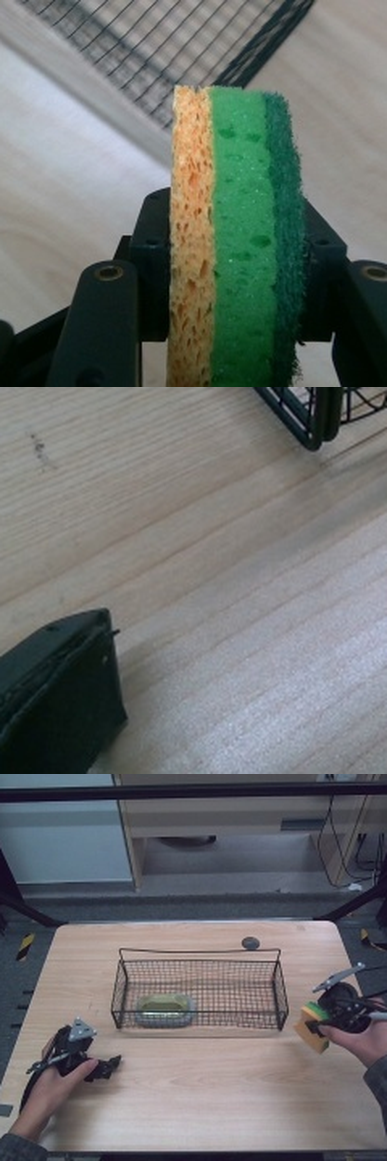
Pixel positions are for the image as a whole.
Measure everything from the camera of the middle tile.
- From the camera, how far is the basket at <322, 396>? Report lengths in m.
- around 0.100 m
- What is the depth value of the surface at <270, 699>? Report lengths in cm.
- around 9.5 cm
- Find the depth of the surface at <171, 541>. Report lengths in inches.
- around 4.7 in
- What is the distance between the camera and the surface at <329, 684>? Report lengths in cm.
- around 9.4 cm
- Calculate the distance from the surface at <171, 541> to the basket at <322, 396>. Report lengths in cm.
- around 5.0 cm
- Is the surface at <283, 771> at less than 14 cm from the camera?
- yes
